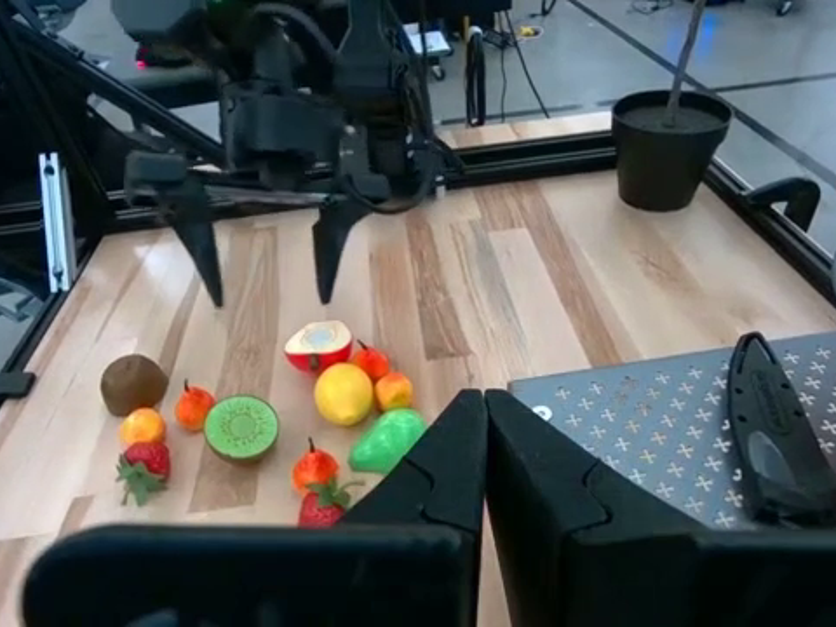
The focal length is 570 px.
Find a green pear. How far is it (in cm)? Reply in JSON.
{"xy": [389, 438], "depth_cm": 39.6}
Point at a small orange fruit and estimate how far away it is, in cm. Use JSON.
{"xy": [145, 425], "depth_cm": 41.5}
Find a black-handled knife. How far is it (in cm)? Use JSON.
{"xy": [800, 495], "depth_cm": 20.1}
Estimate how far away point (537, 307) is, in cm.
52.2
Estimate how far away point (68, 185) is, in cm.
63.1
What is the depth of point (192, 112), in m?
0.980
